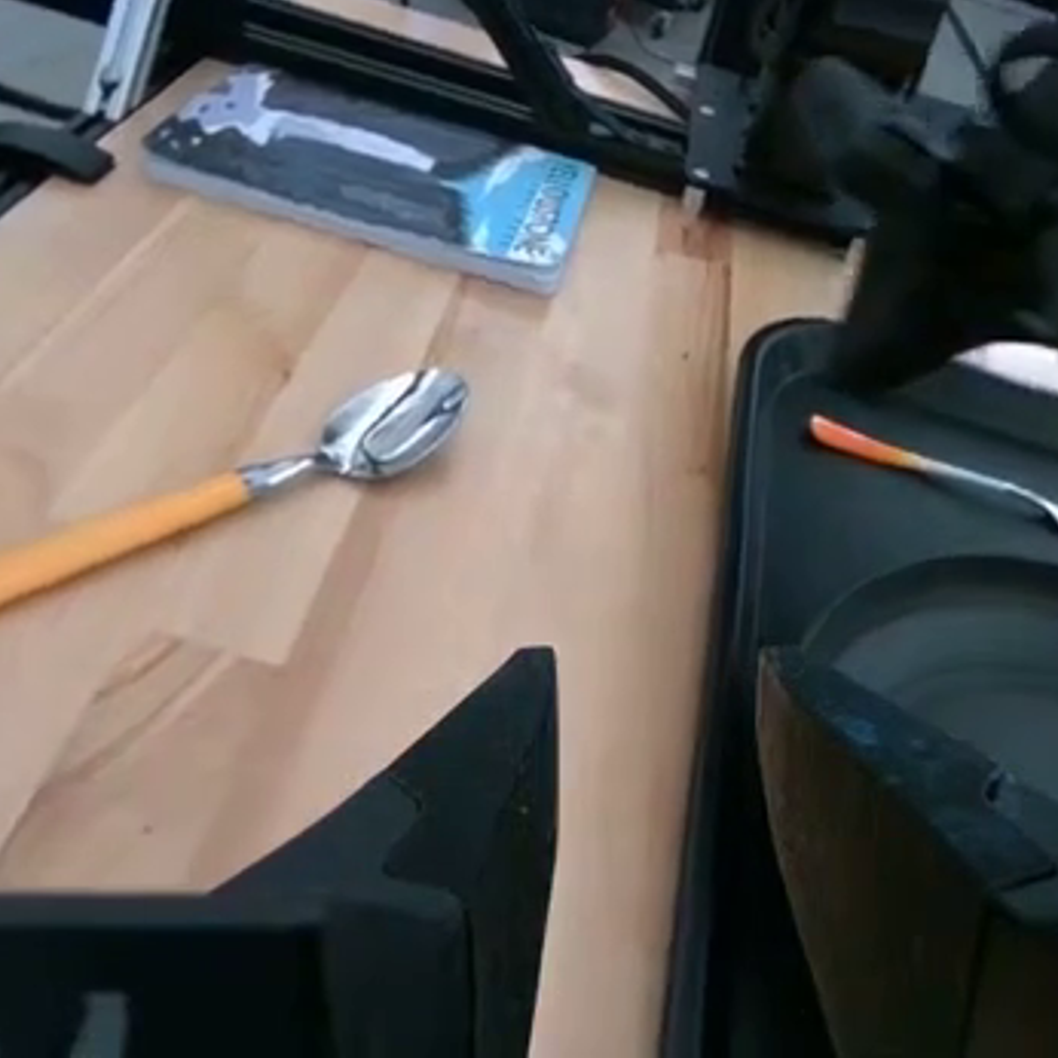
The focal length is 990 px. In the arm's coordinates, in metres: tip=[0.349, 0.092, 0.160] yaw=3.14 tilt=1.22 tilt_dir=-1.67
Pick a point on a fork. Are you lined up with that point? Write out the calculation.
Fork: pixel (998, 484)
Spot straight below the gripper: below the picture
Gap right in the picture ≈ 0.240 m
Gap up in the picture ≈ 0.292 m
Picture right, in the arm's axes = (cos(yaw), sin(yaw)) = (cos(3.14), sin(3.14)) = (-1.000, 0.002)
Picture up, in the arm's axes = (-sin(yaw), cos(yaw)) = (-0.002, -1.000)
Move = gap right × picture right + gap up × picture up = 0.240 × (-1.000, 0.002) + 0.292 × (-0.002, -1.000) = (-0.241, -0.292) m
Goal = tip + move = (0.349, 0.092) + (-0.241, -0.292) = (0.108, -0.200) m
Length of the move = √((-0.241)² + (-0.292)²) = 0.379 m
Lined up (within 0.02 m)? 0.379 ≥ 0.02, so no
